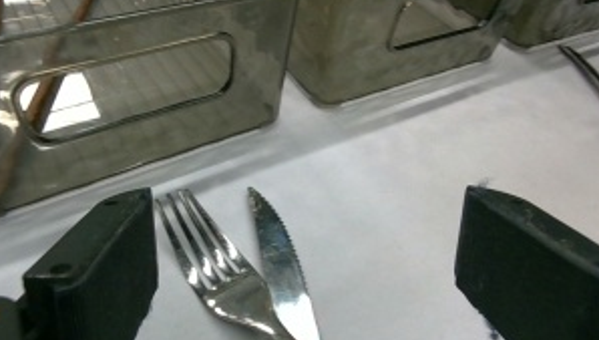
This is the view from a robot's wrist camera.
Between the spot at (405, 266) and the spot at (240, 127), what's the distance in m?
The vector from the spot at (405, 266) to the spot at (240, 127) has a length of 0.102 m.

Between the spot at (81, 188) and the spot at (240, 190), what's the distance in m?
The vector from the spot at (81, 188) to the spot at (240, 190) has a length of 0.070 m.

Between the spot at (3, 186) and the spot at (401, 282), what's the distance in m?
The vector from the spot at (3, 186) to the spot at (401, 282) has a length of 0.162 m.

